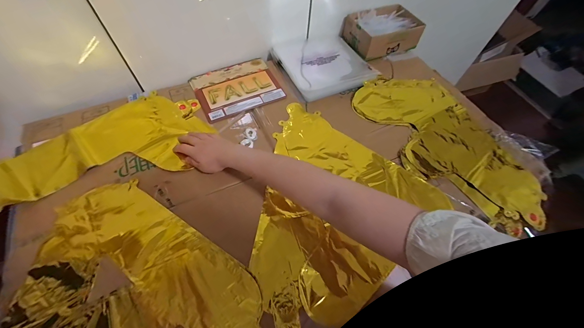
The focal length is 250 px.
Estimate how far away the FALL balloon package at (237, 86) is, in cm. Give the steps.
Edges: (199, 101), (273, 76)
Physical size ≈ 19.4 cm
Apparent size = √((273 − 199)² + (101 − 76)²) = 78 px
Distance = focal length × physical size ÷ apparent size = 250 × 19.4 ÷ 78 = 62.2 cm
